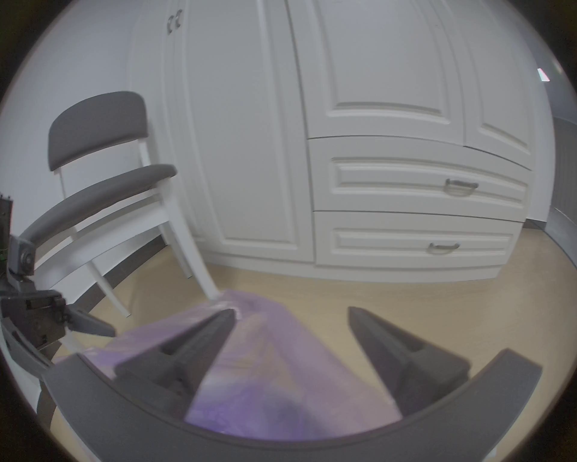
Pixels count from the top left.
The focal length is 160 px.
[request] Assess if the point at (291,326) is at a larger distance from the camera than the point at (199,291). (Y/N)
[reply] N
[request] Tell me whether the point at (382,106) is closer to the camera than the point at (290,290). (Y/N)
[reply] Y
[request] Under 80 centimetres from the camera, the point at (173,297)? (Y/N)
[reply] Y
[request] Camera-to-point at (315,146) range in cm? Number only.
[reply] 32.9
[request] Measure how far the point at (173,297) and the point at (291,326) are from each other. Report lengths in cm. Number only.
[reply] 48.9
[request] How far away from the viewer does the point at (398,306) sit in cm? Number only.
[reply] 37.6
